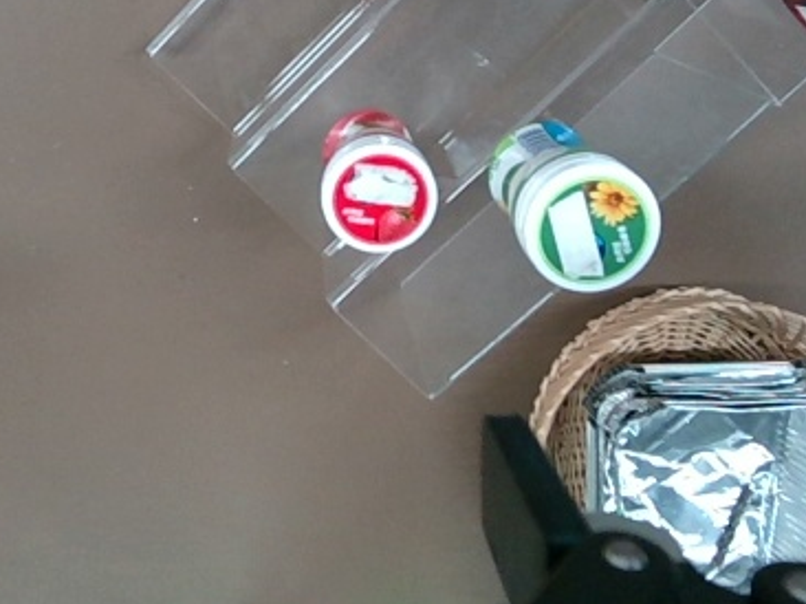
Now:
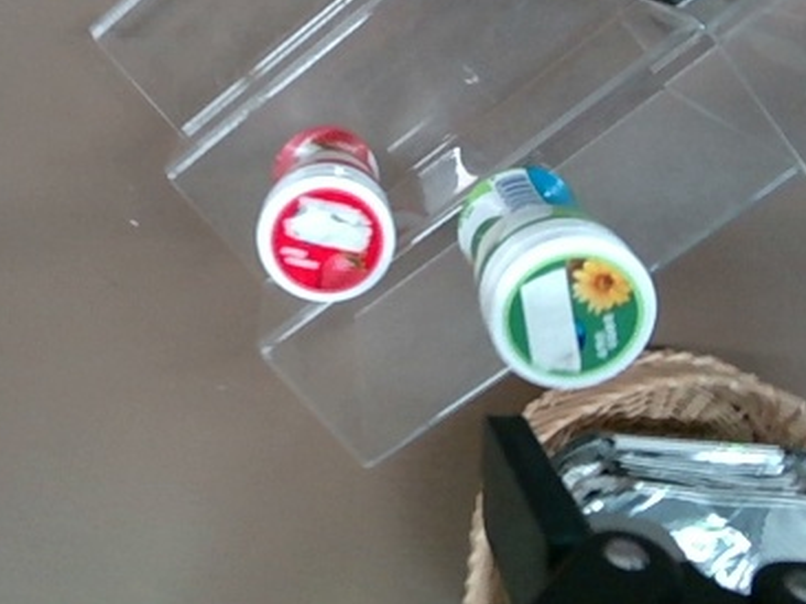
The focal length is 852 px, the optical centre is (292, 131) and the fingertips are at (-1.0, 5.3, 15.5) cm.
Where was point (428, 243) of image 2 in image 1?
[463, 198]
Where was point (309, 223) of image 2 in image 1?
[364, 185]
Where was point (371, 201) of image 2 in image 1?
[414, 162]
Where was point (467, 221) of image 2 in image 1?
[496, 172]
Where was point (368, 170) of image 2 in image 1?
[407, 140]
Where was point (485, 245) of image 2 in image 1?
[514, 186]
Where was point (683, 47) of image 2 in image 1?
[661, 10]
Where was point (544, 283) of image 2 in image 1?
[566, 204]
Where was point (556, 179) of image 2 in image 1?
[566, 129]
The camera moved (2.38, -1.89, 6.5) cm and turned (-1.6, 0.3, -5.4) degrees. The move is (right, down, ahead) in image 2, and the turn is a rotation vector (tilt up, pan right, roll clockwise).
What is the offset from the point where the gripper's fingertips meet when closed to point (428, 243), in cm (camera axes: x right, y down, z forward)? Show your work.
Same point in image 1: (463, 198)
Lens distortion: small
Without the rotation = (463, 198) rotated by (1.6, -0.3, 5.4) degrees = (452, 190)
Parallax in y = 190 - 243 = -53 px
Pixels from centre = 190 - 131 = 59 px
Depth = (focal length · move down - pixels from centre · move ahead) / parallax = (852 · (-1.89) - 59 · 6.5) / (-53) = (-1610.28 - 383.5) / (-53) = -1993.78 / (-53) = 37.6 cm
Right of the camera = (x - centre x) · depth / focal length = (428 - 292) · 37.6 / 852 = 6.0 cm
Down from the camera = (y - centre y) · depth / focal length = (243 - 131) · 37.6 / 852 = 4.9 cm
From the fingertips = (right, down, depth) - fingertips = (6.0, 4.9, 37.6) - (-1.0, 5.3, 15.5) = (7.0, -0.4, 22.1) cm
Would the fingertips close on that exact spot? no
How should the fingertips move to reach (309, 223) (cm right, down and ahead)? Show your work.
Same point in image 1: (364, 185)
Lens distortion: small
Without the rotation = (364, 185) rotated by (1.6, -0.3, 5.4) degrees = (355, 167)
Parallax in y = 167 - 223 = -56 px
Pixels from centre = 167 - 131 = 36 px
Depth = (focal length · move down - pixels from centre · move ahead) / parallax = (852 · (-1.89) - 36 · 6.5) / (-56) = (-1610.28 - 234) / (-56) = -1844.28 / (-56) = 32.9 cm
Right of the camera = (x - centre x) · depth / focal length = (309 - 292) · 32.9 / 852 = 0.7 cm
Down from the camera = (y - centre y) · depth / focal length = (223 - 131) · 32.9 / 852 = 3.6 cm
From the fingertips = (right, down, depth) - fingertips = (0.7, 3.6, 32.9) - (-1.0, 5.3, 15.5) = (1.7, -1.7, 17.4) cm
Would the fingertips close on that exact spot? no
